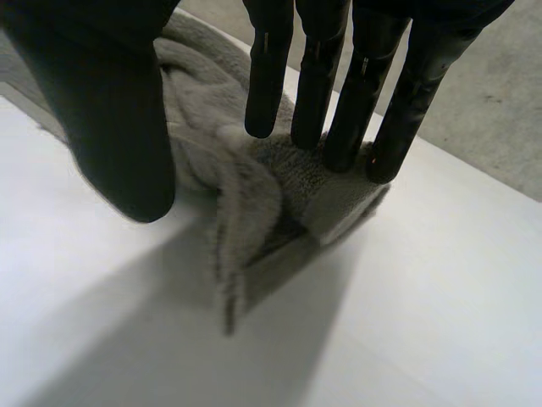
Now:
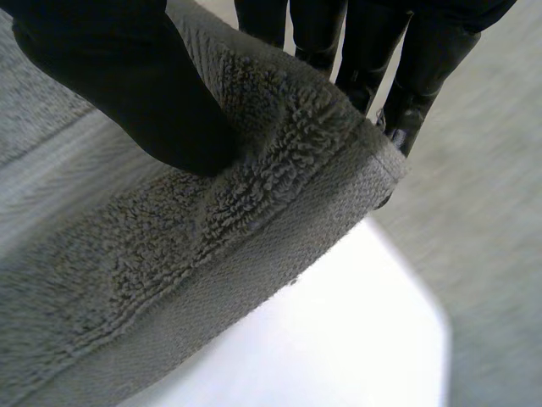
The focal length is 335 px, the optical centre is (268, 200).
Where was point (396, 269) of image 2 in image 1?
[498, 192]
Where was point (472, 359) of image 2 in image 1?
out of view
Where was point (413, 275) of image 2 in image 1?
[516, 194]
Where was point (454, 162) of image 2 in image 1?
[519, 62]
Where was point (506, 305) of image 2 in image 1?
out of view
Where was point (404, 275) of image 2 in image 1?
[507, 195]
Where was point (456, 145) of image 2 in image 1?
[515, 45]
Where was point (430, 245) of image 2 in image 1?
[523, 155]
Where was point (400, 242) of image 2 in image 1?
[489, 166]
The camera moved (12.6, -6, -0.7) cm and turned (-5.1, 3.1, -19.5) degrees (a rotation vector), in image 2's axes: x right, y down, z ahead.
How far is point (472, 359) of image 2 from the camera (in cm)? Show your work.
Match in image 1: out of view, so can't triangulate
Estimated depth ≈ 60.7 cm
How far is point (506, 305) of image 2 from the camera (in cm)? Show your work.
Match in image 1: out of view, so can't triangulate
Estimated depth ≈ 55.4 cm
